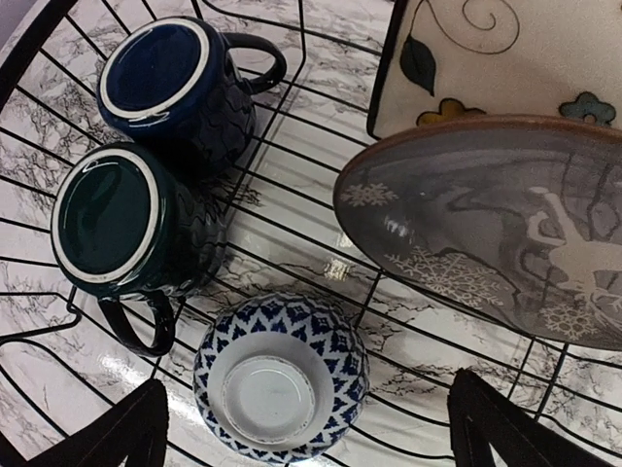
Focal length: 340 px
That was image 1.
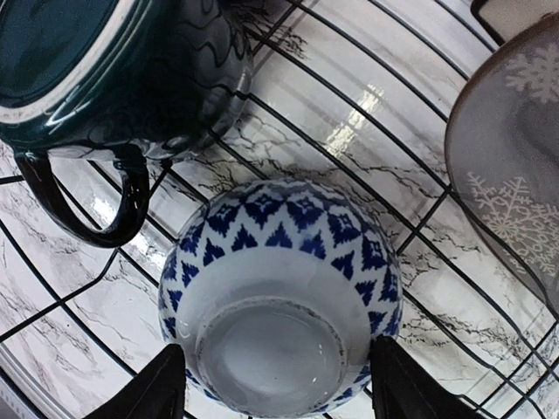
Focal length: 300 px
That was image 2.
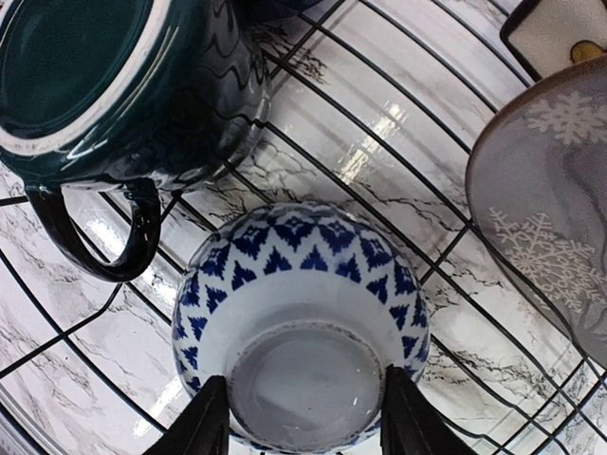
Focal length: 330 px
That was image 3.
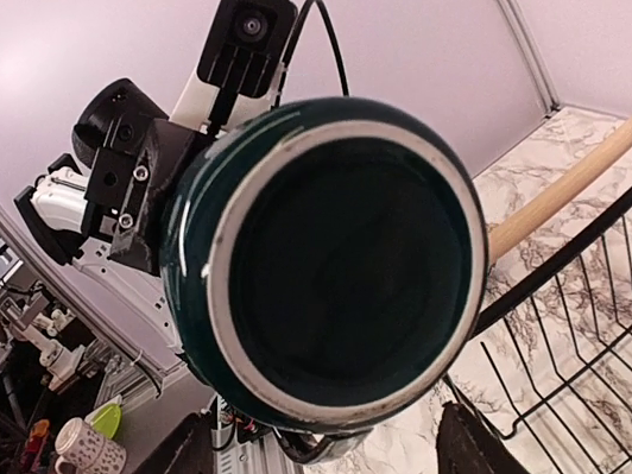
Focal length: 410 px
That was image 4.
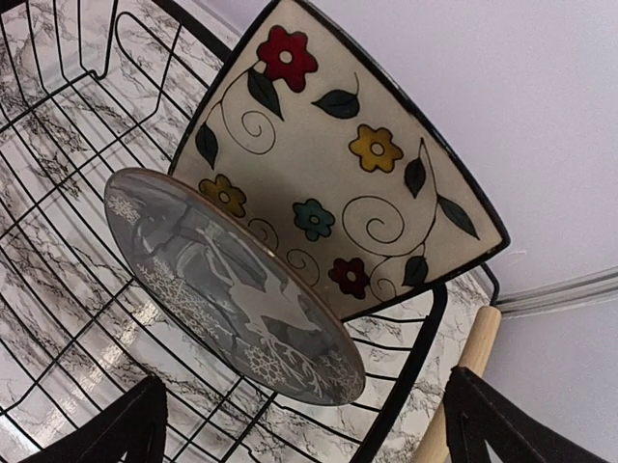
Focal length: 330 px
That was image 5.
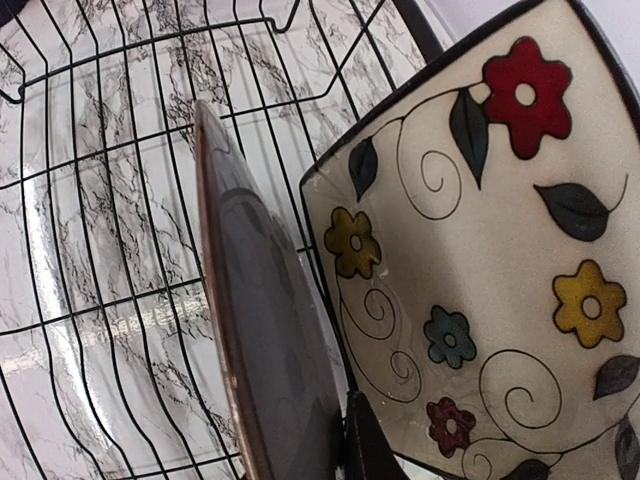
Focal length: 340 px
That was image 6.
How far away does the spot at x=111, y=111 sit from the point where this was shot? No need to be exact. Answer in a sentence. From the lens, the spot at x=111, y=111 is about 10 inches away.
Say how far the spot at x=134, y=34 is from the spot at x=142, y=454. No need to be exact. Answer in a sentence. The vector from the spot at x=134, y=34 to the spot at x=142, y=454 has a length of 15 inches.
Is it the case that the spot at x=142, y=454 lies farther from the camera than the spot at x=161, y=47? No.
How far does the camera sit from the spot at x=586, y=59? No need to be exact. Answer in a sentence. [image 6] From the look of it, the spot at x=586, y=59 is 3 inches from the camera.
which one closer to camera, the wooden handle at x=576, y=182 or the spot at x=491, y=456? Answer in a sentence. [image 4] Comparing the wooden handle at x=576, y=182 with the spot at x=491, y=456, the nearer to the camera is the spot at x=491, y=456.
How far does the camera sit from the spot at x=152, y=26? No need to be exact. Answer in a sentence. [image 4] From the lens, the spot at x=152, y=26 is about 22 inches away.
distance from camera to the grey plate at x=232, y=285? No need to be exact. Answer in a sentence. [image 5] The estimated depth of the grey plate at x=232, y=285 from the camera is 8 inches.
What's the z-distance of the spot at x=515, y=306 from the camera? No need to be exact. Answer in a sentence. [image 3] The distance between the lens and the spot at x=515, y=306 is 6 inches.
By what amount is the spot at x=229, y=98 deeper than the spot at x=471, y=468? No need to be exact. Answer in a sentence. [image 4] The spot at x=229, y=98 sits deeper in the scene than the spot at x=471, y=468, by 4 inches.
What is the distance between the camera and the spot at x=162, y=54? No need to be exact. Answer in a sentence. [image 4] Seen from the camera, the spot at x=162, y=54 lies at a depth of 23 inches.
